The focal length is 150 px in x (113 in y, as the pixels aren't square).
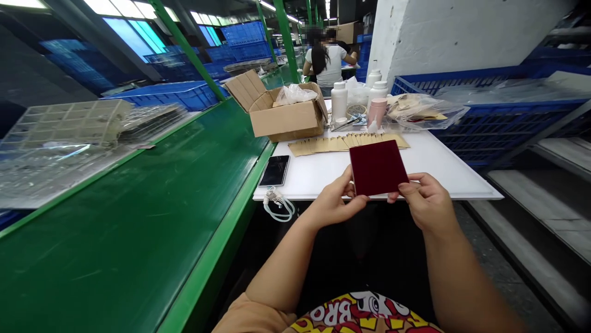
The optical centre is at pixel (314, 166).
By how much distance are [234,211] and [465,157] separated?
1.14m

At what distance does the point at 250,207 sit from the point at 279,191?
102mm

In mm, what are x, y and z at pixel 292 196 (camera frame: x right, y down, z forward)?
(-60, 107, 396)

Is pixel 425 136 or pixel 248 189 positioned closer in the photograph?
pixel 248 189

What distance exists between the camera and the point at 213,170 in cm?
53.5

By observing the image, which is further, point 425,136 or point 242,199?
point 425,136

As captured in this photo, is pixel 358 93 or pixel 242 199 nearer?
pixel 242 199

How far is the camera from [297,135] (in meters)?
0.58

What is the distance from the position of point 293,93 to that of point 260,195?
525mm

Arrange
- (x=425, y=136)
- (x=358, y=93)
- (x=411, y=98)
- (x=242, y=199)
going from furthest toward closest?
1. (x=358, y=93)
2. (x=411, y=98)
3. (x=425, y=136)
4. (x=242, y=199)

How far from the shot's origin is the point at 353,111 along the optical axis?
0.70 metres

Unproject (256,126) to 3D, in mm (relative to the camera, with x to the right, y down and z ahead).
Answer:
(-191, -171, 486)

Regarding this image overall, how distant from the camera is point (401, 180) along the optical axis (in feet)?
0.77

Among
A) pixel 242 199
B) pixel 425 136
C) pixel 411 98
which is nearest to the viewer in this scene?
pixel 242 199

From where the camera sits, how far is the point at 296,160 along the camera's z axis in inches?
19.56

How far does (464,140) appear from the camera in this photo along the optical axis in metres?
0.69

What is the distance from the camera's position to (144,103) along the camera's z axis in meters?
1.04

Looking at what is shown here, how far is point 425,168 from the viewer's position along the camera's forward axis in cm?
37.3

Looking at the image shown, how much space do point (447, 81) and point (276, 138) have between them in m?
1.15

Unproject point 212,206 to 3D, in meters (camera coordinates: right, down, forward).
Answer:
(-0.282, 0.148, 0.407)

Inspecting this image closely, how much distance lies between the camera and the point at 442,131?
660mm

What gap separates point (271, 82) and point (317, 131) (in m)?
2.32

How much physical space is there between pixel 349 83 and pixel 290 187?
68.1 cm
